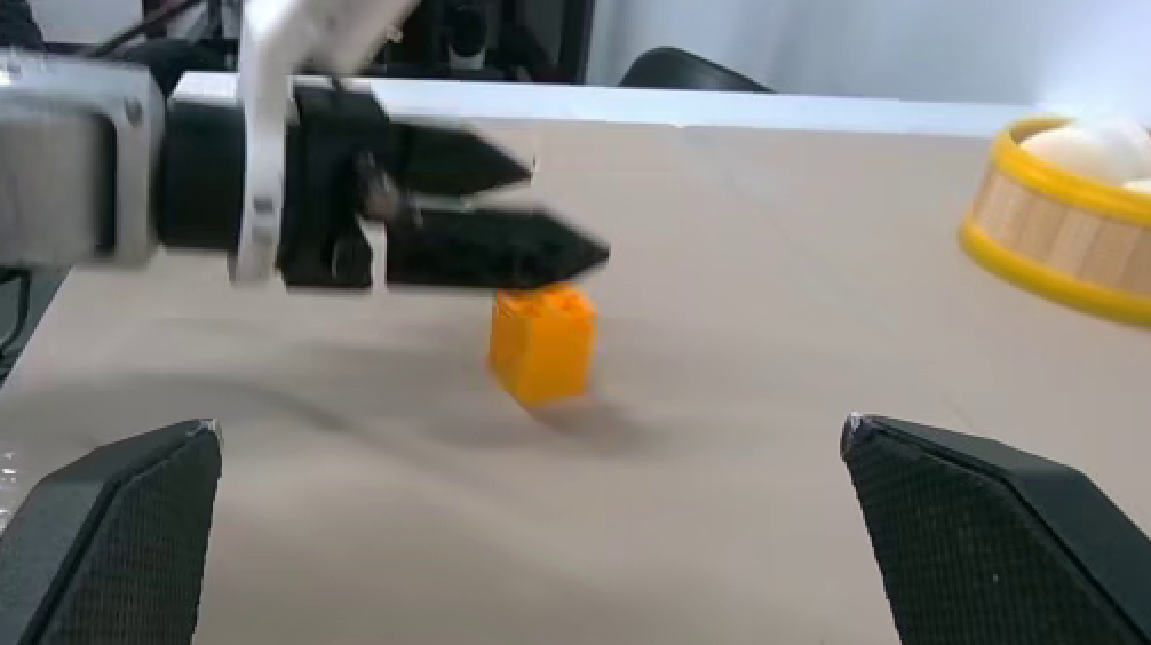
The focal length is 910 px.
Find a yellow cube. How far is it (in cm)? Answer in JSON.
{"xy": [543, 332], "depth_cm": 33.9}
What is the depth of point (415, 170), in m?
0.312
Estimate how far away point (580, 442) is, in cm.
33.8
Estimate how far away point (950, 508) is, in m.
0.082
